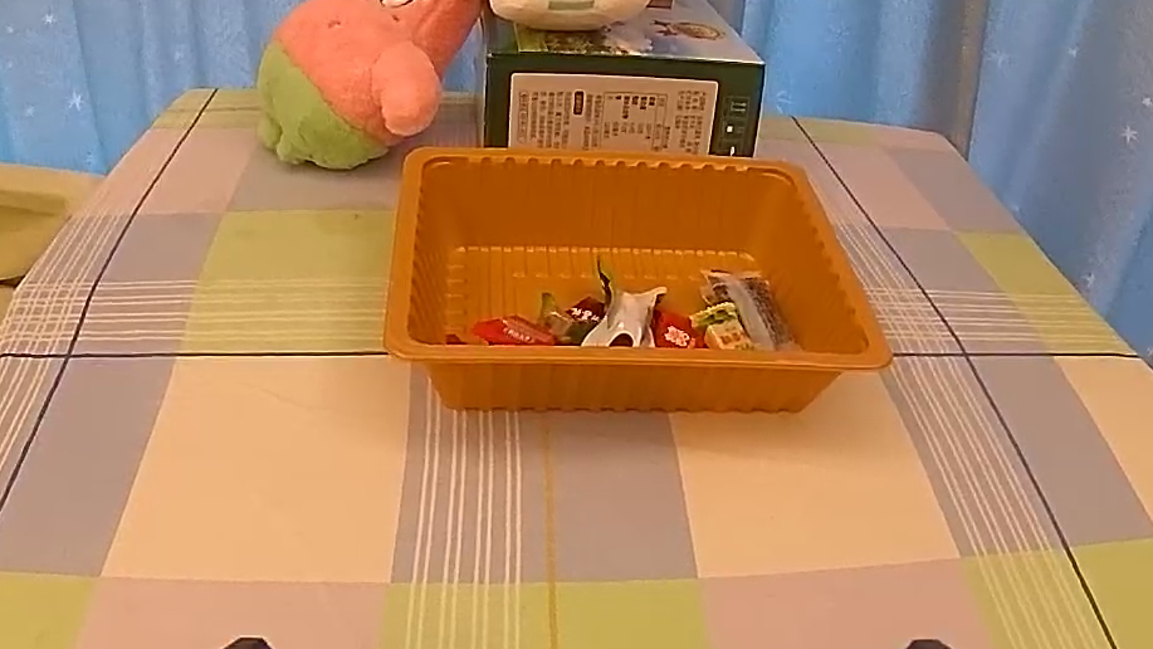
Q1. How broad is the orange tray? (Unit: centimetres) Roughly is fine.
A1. 28cm.

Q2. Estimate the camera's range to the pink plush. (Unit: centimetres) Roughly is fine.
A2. 68cm.

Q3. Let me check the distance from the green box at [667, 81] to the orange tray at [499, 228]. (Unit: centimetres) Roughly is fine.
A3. 17cm.

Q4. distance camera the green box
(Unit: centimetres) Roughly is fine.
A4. 66cm.

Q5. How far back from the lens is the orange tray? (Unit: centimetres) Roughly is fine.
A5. 64cm.

